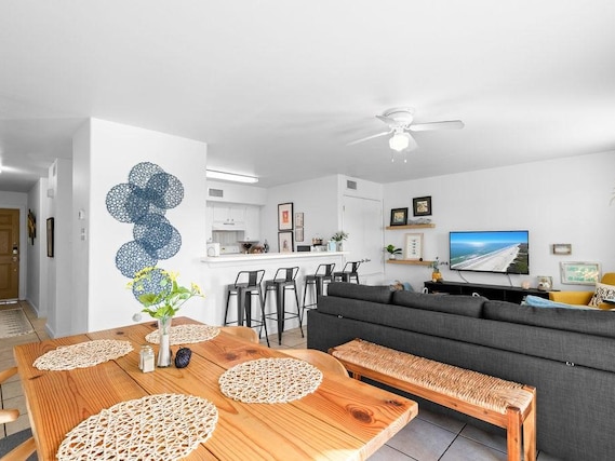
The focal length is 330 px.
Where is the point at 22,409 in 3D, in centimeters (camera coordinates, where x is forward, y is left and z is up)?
(268, 229, -144)

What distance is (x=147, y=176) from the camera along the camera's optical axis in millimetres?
3465

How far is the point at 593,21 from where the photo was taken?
5.90 feet

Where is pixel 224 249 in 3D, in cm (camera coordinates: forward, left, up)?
(723, 181, -42)

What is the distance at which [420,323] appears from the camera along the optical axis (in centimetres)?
240

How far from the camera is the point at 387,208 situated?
6926 millimetres

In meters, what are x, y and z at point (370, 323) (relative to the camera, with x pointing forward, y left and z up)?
(2.70, -0.51, -0.76)

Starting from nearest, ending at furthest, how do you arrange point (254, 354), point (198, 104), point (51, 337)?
point (254, 354) → point (198, 104) → point (51, 337)

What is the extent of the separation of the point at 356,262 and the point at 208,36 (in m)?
4.36

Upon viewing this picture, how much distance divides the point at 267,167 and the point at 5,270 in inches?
257

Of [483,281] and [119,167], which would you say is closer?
[119,167]

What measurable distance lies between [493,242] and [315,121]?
3.91 metres

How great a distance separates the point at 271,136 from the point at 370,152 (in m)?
1.49

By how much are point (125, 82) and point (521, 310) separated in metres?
3.18

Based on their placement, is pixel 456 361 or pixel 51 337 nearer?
pixel 456 361

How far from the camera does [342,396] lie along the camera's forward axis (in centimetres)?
115

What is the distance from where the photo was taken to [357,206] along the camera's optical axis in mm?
6353

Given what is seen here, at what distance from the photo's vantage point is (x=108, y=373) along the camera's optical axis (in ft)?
4.49

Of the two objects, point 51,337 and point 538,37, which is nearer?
point 538,37

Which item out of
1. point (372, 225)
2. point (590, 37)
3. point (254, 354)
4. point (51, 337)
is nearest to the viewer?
point (254, 354)

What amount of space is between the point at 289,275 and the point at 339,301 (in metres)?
1.68

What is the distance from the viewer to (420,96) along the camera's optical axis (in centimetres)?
274

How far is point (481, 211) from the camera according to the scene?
5.65 metres
